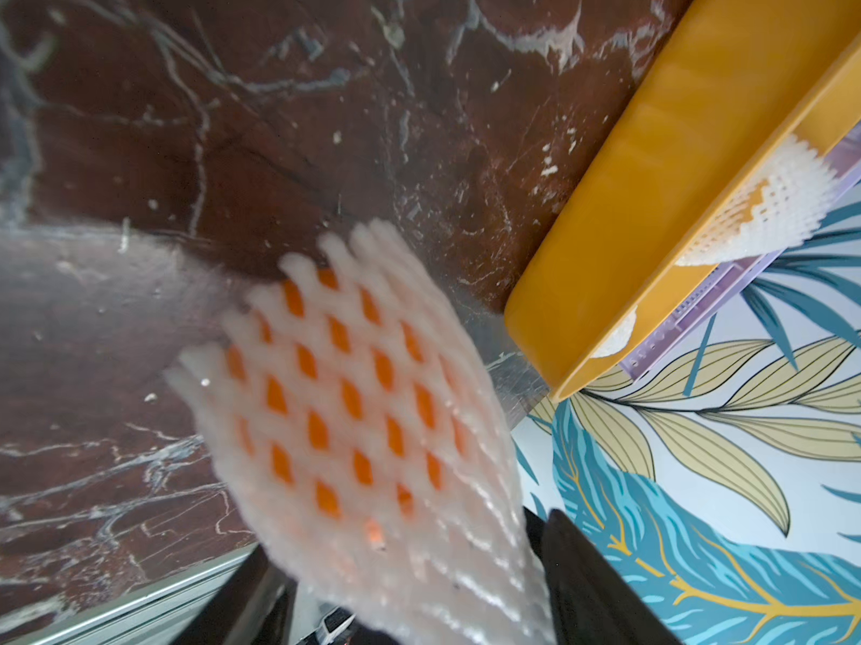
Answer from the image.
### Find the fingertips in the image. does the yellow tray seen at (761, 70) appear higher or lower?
Higher

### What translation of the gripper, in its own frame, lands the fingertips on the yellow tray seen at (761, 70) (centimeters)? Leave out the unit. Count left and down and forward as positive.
(-13, -11, 10)

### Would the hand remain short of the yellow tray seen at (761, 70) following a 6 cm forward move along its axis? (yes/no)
Yes

